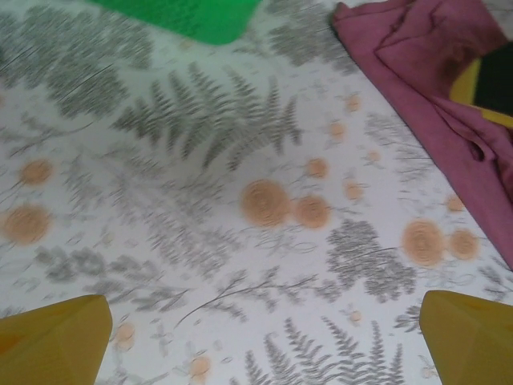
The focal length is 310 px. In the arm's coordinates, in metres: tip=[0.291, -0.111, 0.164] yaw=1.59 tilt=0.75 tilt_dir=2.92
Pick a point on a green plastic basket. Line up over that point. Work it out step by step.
Green plastic basket: at (214, 22)
Where the gripper would land: (221, 291)
Error right in the image ≈ -0.013 m
Error up in the image ≈ 0.216 m
Image right, in the arm's axes = (cos(yaw), sin(yaw)) = (cos(1.59), sin(1.59)) = (-0.019, 1.000)
Image up, in the arm's axes = (-sin(yaw), cos(yaw)) = (-1.000, -0.019)
Move = error right × image right + error up × image up = -0.013 × (-0.019, 1.000) + 0.216 × (-1.000, -0.019) = (-0.216, -0.017) m
Goal = tip + move = (0.291, -0.111) + (-0.216, -0.017) = (0.075, -0.128) m
Distance to move = √((-0.216)² + (-0.017)²) = 0.217 m
Lined up to begin with (within 0.02 m)? 0.217 ≥ 0.02, so no
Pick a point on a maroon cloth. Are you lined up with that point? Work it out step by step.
Maroon cloth: at (412, 47)
Where the gripper would land: (221, 291)
Error right in the image ≈ 0.185 m
Error up in the image ≈ 0.230 m
Image right, in the arm's axes = (cos(yaw), sin(yaw)) = (cos(1.59), sin(1.59)) = (-0.019, 1.000)
Image up, in the arm's axes = (-sin(yaw), cos(yaw)) = (-1.000, -0.019)
Move = error right × image right + error up × image up = 0.185 × (-0.019, 1.000) + 0.230 × (-1.000, -0.019) = (-0.234, 0.181) m
Goal = tip + move = (0.291, -0.111) + (-0.234, 0.181) = (0.057, 0.070) m
Distance to move = √((-0.234)² + 0.181²) = 0.296 m
Lined up (within 0.02 m)? 0.296 ≥ 0.02, so no
